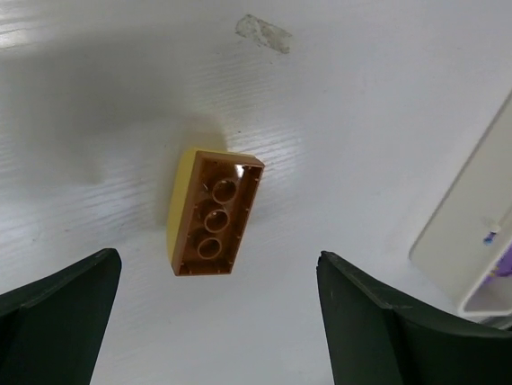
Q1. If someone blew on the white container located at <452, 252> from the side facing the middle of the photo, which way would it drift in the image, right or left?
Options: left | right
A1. right

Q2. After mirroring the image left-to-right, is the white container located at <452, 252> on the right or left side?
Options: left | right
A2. left

